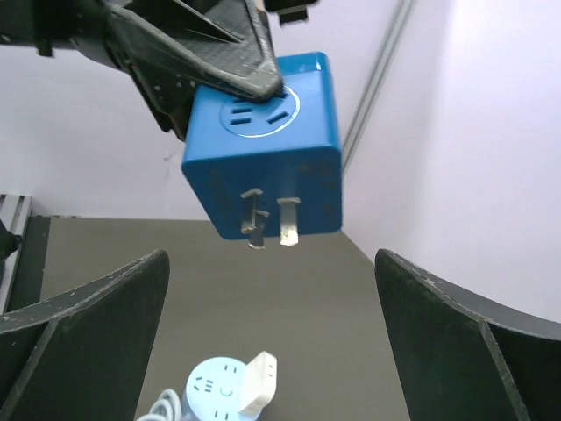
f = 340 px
How long would a straight line from point (42,374) to point (124,27) be, in inches?

It comes to 6 inches.

How long would a straight line from point (429,110) to point (111,383) be, in inches?

It comes to 31 inches.

How long would a straight line from point (438,370) to point (149,88) be, in inches?

It comes to 7 inches.

Give the depth of point (438,370) relative to the camera. Answer in inches.

Close to 4 inches.

does point (149,88) sit further than 12 inches away from the lens

No

What is the distance between the camera and point (429,110), in inches?

Depth: 29 inches.

Say which is nearer to the lens: point (42,374) or point (124,27).

Point (42,374) is closer.

what depth is point (111,383) at
Answer in inches.

The depth is 4 inches.

